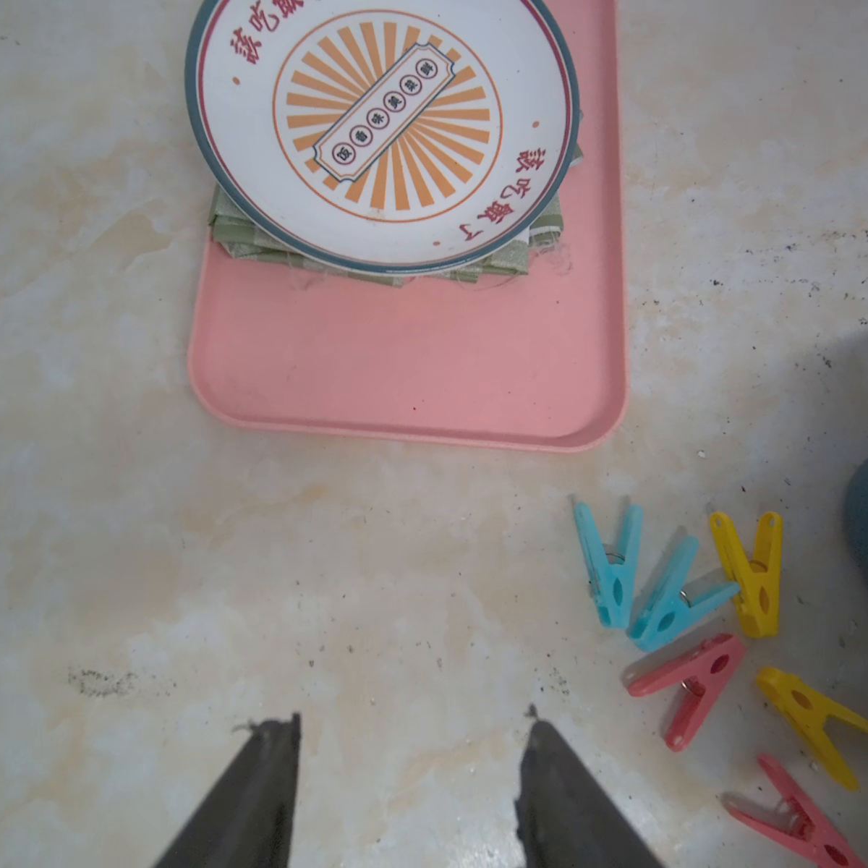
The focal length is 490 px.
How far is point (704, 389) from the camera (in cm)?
25.4
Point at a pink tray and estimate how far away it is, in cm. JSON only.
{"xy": [492, 363], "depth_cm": 25.2}
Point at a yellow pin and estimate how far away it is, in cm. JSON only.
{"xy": [801, 703], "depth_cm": 21.9}
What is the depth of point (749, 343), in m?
0.260
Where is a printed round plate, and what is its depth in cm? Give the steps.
Position in the image: (386, 128)
Edges: (197, 137), (575, 137)
Apparent size = 575 - 197 = 378 px
True size ~ 18.7 cm
Distance from the camera = focal length * true size / apparent size = 490 * 18.7 / 378 = 24.2 cm
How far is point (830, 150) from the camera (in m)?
0.286
